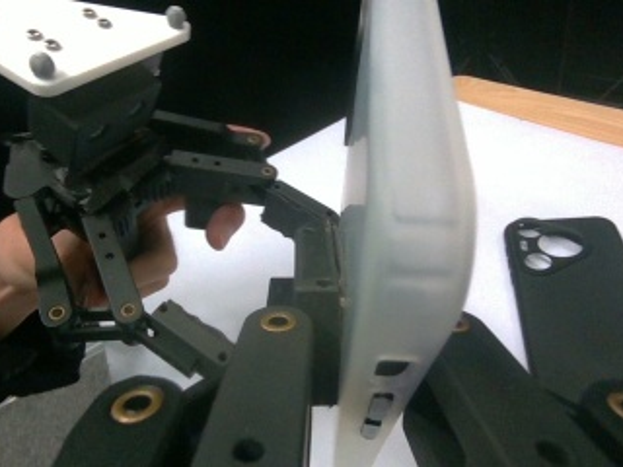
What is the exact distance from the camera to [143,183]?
0.598ft

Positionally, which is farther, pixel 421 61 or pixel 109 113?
pixel 109 113

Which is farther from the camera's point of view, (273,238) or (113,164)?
(273,238)

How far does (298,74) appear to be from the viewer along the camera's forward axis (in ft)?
3.867

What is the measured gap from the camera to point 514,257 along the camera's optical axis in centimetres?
32.7

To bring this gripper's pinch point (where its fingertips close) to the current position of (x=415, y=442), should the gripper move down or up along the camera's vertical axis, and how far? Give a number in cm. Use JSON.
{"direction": "down", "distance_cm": 3.1}

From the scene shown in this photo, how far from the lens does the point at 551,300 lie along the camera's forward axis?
0.290 metres

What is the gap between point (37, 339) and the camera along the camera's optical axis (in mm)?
236

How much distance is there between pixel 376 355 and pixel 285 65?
118.0 centimetres

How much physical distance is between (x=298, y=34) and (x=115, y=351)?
39.56 inches

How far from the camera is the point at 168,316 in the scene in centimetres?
14.6

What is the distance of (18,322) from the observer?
22.6 cm

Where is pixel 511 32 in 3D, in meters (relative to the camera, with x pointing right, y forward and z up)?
(0.646, 1.381, 0.653)

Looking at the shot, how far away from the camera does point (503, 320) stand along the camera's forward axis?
0.983 ft

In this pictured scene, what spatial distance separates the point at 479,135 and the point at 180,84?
0.760m

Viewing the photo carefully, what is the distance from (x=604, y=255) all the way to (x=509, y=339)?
96 mm

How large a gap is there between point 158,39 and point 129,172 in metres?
0.055

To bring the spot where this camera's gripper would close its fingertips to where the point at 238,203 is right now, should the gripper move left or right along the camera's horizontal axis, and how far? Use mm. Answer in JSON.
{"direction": "left", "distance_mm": 40}

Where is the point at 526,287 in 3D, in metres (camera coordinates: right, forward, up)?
(0.152, 0.303, -0.038)

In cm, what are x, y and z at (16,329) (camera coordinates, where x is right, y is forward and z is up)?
(-16.4, 22.9, -5.4)

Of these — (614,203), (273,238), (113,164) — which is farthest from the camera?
(273,238)

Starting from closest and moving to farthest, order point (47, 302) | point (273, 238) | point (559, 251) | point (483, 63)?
point (47, 302), point (559, 251), point (273, 238), point (483, 63)

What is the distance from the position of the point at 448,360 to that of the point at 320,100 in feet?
4.119

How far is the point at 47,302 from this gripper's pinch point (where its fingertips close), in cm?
10.3

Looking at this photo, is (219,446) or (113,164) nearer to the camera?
(219,446)

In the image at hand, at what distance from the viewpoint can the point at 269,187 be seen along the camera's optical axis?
19.6 cm

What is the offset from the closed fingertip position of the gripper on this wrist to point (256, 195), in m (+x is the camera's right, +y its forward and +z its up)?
(-0.031, 0.086, 0.024)
